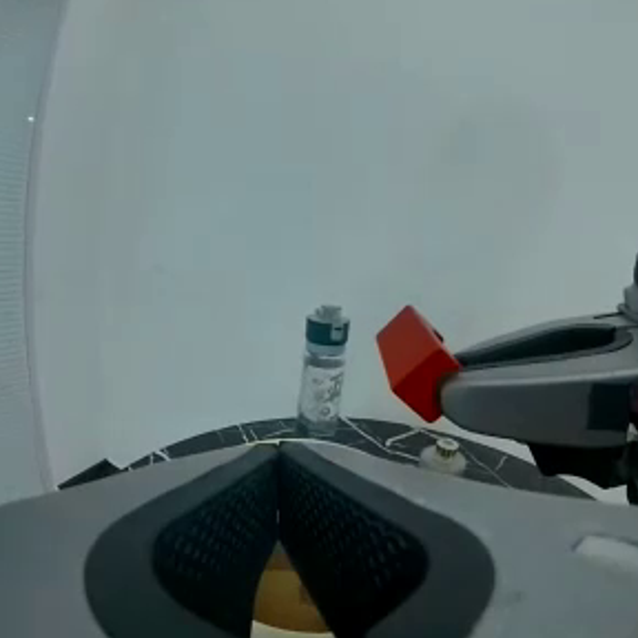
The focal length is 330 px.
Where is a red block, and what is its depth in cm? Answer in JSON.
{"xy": [410, 357], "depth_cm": 14.3}
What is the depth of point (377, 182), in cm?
74.3
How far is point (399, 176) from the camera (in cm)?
72.2
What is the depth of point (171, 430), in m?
1.041
